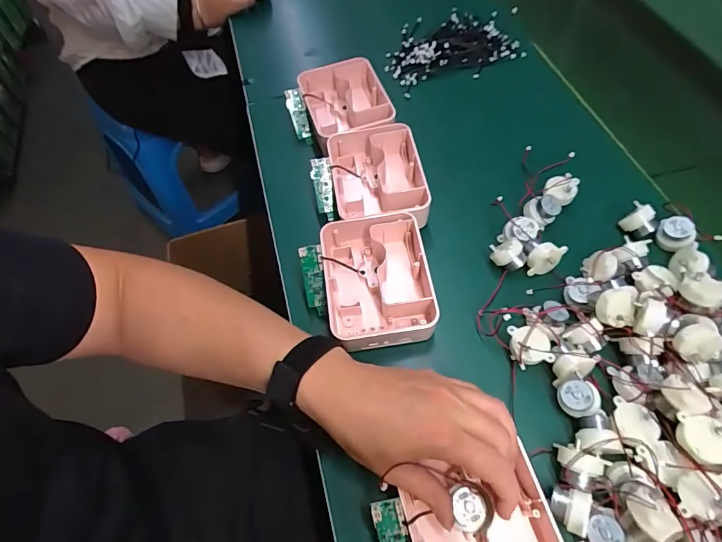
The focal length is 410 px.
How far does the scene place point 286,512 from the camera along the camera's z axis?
0.40m

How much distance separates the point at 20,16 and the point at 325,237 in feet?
7.38

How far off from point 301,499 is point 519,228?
351 millimetres

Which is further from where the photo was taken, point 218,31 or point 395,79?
point 218,31

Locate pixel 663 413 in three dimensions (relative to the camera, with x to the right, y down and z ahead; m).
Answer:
(0.241, 0.114, 0.323)

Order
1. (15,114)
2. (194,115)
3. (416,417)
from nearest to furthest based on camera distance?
(416,417) → (194,115) → (15,114)

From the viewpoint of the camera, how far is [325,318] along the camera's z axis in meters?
0.41

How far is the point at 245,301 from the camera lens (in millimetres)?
351

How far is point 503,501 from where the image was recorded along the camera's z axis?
264mm

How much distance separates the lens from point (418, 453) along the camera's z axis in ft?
0.86

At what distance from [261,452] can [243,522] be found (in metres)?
0.06

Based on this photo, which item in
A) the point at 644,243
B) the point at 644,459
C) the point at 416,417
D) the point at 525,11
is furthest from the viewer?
the point at 525,11

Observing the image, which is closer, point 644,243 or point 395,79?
point 644,243

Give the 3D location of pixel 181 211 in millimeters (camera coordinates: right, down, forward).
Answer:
(-515, -171, 1167)

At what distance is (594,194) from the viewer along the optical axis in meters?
0.48

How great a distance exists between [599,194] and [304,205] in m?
0.36

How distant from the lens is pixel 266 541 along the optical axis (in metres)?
0.39

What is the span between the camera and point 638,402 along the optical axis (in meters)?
0.33

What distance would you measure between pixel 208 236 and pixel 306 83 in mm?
542

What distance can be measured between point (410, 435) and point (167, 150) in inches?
38.60

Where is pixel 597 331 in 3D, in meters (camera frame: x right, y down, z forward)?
(0.208, 0.053, 0.358)

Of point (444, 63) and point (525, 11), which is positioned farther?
point (525, 11)

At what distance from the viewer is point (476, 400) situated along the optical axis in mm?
289
